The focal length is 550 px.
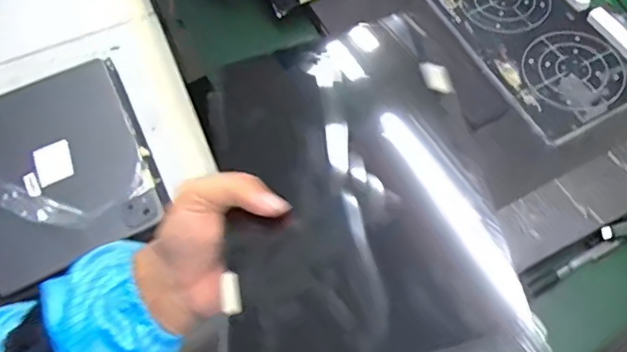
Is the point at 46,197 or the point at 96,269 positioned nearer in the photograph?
the point at 96,269

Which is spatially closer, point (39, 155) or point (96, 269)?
point (96, 269)

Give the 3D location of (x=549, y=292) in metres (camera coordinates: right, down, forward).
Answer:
(0.184, 0.090, 0.418)

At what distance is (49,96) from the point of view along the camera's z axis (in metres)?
0.676

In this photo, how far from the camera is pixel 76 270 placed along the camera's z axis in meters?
0.401

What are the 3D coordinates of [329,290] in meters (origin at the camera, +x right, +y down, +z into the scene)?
(0.010, 0.066, 0.325)

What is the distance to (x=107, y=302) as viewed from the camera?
1.267ft

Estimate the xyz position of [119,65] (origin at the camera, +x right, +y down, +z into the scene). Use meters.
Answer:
(-0.254, -0.147, 0.741)

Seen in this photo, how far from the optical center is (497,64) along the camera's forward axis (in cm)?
49.0

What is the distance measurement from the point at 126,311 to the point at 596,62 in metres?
0.437

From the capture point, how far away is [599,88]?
461 millimetres

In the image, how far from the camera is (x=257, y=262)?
343 millimetres

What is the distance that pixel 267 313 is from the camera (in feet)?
1.075

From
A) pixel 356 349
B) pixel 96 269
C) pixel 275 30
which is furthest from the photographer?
pixel 275 30

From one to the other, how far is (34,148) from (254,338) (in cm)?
43.1

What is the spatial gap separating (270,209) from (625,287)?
29.2 cm

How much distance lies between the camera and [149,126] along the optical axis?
2.192ft

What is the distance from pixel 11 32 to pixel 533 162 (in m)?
1.129

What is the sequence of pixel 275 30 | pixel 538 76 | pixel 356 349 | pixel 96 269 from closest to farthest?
1. pixel 356 349
2. pixel 96 269
3. pixel 538 76
4. pixel 275 30

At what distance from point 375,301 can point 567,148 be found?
0.239 m

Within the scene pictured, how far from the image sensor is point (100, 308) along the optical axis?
1.262 feet

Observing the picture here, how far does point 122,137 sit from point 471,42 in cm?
39.2

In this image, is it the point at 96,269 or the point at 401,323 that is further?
the point at 96,269
